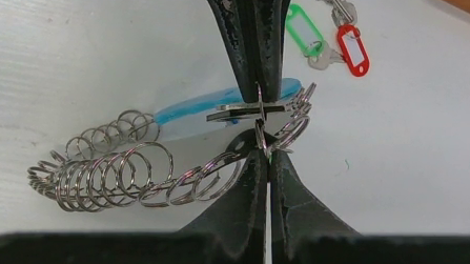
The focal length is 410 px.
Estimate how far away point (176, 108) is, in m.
0.292
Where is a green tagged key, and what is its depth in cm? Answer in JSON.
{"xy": [309, 39], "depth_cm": 34.3}
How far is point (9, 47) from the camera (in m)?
0.254
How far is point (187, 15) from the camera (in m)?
0.300
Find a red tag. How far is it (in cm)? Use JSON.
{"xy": [351, 44], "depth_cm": 35.9}
